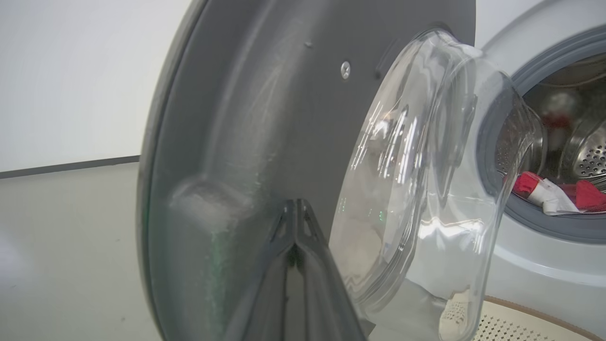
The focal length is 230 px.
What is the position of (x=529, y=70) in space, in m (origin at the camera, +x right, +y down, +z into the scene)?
(0.331, -0.137, 0.318)

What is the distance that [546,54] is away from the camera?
0.982 feet

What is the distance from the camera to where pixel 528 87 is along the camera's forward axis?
1.072ft

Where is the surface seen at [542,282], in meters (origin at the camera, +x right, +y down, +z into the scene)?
(0.449, 0.223, 0.400)

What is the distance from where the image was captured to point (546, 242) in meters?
0.390

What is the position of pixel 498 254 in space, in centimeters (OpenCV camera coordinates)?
(38.4, 17.6, 43.3)

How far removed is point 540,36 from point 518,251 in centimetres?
37.8

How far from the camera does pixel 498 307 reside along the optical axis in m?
0.441

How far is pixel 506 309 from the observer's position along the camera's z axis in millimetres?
434

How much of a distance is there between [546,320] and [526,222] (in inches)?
8.06

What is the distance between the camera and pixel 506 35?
1.030 ft

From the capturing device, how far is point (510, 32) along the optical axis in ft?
1.017

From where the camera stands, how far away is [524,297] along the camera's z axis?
0.430 meters

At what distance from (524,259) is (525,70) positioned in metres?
0.350

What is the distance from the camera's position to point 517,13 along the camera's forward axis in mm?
289
